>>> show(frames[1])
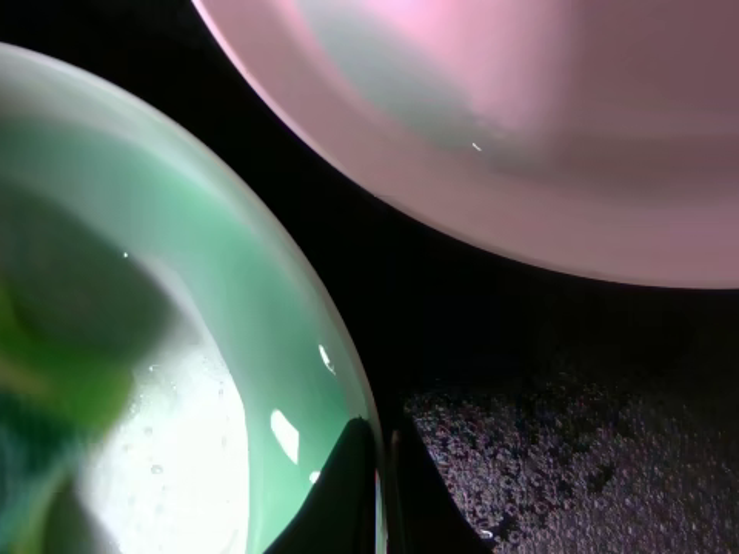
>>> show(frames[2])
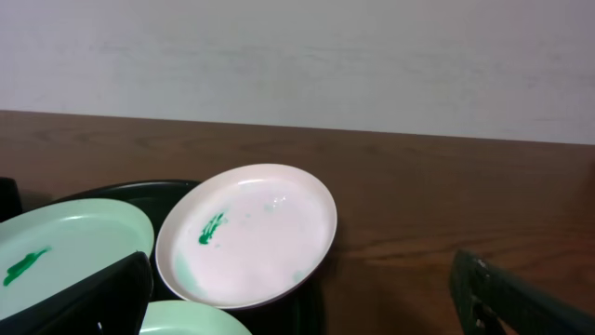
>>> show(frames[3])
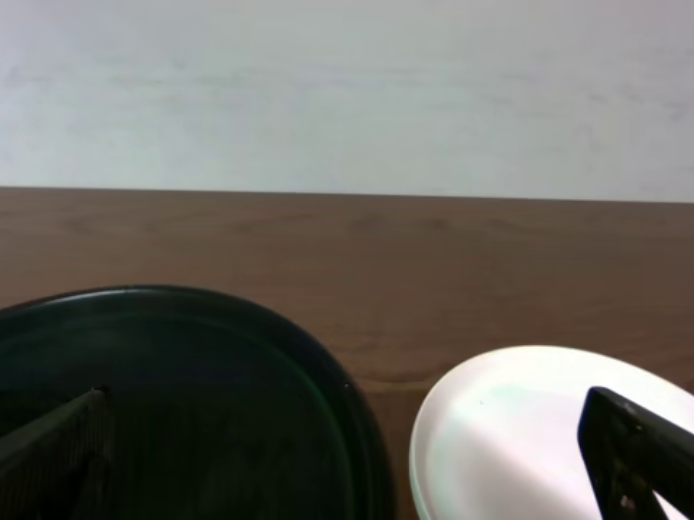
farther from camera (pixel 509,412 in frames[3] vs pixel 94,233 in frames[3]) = Pixel 94,233 in frames[3]
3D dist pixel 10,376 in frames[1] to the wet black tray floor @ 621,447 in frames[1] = 6.0 inches
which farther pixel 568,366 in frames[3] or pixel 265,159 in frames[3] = Pixel 265,159 in frames[3]
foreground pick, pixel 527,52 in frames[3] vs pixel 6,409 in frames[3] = Pixel 6,409 in frames[3]
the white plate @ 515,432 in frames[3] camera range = 11.4 inches
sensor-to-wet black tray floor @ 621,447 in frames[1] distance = 4.2 inches
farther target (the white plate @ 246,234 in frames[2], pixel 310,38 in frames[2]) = Pixel 310,38 in frames[2]
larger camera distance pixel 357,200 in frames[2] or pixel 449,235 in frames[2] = Pixel 357,200 in frames[2]
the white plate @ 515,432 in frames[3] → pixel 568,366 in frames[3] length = 2.4 inches
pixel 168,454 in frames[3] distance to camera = 10.8 inches
